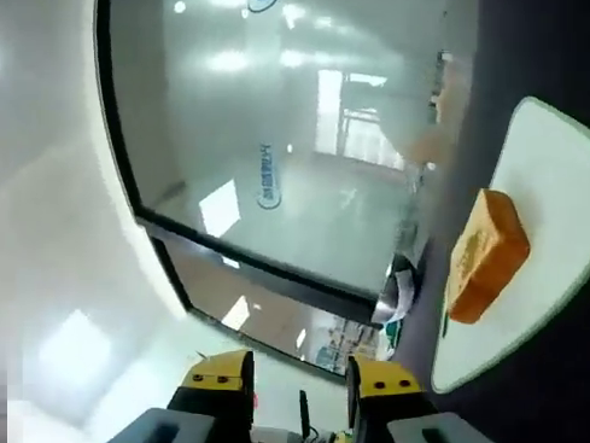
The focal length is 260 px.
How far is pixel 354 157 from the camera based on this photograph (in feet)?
2.204

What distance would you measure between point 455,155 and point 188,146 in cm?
90.5

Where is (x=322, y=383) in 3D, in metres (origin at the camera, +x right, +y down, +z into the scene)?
(0.138, 0.805, 1.084)

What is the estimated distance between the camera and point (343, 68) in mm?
543

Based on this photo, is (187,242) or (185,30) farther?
(187,242)

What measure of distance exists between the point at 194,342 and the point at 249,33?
1.546m

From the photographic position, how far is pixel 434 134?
0.537 m

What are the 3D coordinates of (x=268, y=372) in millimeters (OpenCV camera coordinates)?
(-140, 786, 1161)

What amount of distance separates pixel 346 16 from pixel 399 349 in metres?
0.786

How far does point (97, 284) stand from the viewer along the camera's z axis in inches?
41.08

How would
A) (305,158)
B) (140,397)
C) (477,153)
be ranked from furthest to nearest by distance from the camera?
(140,397) > (305,158) > (477,153)

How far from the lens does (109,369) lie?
1035 millimetres

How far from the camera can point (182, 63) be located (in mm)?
711

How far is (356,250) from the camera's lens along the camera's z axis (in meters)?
0.839

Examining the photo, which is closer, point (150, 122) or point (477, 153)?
point (477, 153)

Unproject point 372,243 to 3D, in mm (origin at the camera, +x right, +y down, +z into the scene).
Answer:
(249, 69, 797)

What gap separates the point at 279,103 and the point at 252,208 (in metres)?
0.413

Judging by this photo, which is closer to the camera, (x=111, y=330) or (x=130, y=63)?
(x=130, y=63)

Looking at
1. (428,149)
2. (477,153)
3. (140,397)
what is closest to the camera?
(477,153)

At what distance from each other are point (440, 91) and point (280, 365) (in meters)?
1.361

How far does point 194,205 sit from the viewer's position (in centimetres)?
110.0

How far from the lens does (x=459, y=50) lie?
1.280 ft

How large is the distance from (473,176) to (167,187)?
1.212m
